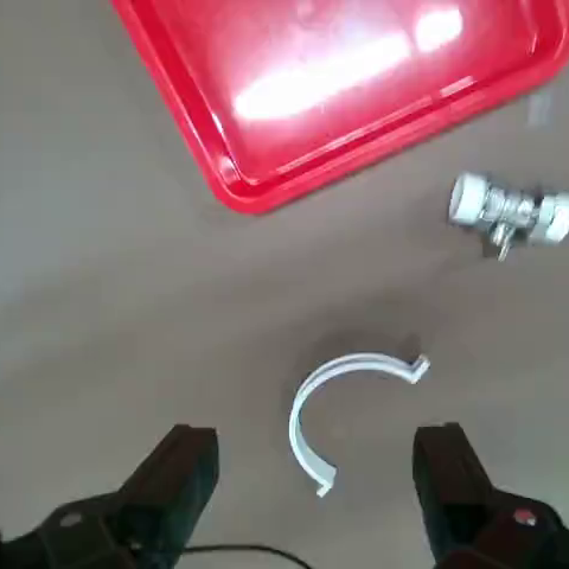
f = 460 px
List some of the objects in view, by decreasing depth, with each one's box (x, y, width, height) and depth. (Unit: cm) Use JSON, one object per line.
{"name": "white round object", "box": [288, 353, 142, 144], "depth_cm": 50.2}
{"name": "white round object", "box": [449, 173, 39, 52], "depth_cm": 38.8}

